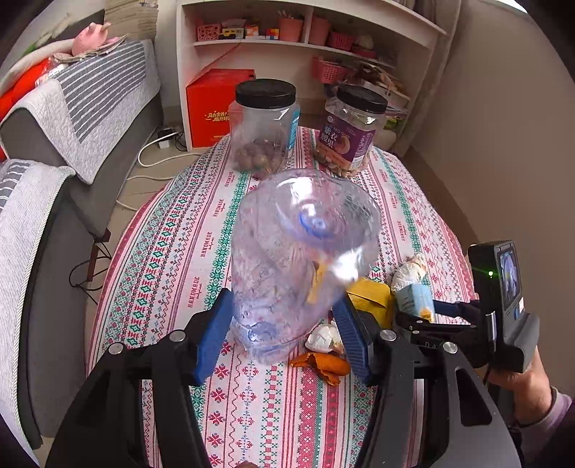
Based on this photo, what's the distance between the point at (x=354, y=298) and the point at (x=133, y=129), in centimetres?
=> roughly 90.6 centimetres
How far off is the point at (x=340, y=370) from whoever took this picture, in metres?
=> roughly 0.206 metres
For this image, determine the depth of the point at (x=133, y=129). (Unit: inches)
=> roughly 24.7 inches
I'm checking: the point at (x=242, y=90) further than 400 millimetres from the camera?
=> no
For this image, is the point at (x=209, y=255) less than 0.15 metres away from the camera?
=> no
